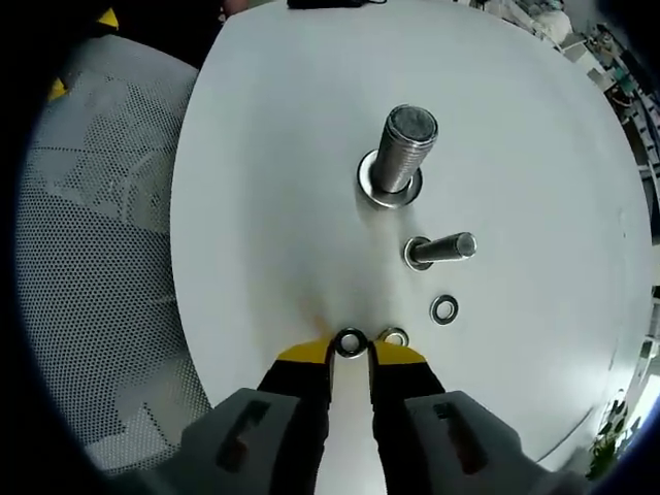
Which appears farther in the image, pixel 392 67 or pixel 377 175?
pixel 392 67

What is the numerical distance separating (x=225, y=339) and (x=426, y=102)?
0.770 feet

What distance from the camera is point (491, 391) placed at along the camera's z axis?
0.385 ft

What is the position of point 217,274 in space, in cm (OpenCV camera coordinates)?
(-8.6, 1.9, 13.2)

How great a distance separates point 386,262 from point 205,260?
0.123m

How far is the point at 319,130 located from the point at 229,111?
0.289 ft

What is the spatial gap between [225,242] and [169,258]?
3.40 inches

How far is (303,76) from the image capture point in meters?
0.142

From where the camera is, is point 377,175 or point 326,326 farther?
point 326,326

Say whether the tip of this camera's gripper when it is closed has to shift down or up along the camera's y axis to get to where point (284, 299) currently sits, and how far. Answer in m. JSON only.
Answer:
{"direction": "up", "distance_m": 0.023}

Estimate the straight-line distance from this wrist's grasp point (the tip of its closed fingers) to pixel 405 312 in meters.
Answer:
0.031

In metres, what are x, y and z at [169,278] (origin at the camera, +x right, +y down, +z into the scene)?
(-0.159, 0.029, 0.153)

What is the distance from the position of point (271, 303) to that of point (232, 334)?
40mm

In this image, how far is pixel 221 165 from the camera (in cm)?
13.8

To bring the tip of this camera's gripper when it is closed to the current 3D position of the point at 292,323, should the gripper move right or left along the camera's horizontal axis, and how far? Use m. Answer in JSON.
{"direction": "left", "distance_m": 0.043}

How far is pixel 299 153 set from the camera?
136 mm

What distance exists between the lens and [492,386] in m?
0.118

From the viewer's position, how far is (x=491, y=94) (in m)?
0.137

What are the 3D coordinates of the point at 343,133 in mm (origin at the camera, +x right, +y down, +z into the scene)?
(1, -78, 136)

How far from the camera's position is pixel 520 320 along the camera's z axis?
0.121 metres

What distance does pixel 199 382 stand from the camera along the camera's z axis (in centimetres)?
13.4

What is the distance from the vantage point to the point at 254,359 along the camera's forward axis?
12.7 centimetres

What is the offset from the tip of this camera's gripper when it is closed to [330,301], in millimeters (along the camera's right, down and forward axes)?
(-19, -23, 0)

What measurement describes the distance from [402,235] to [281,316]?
9.0 centimetres
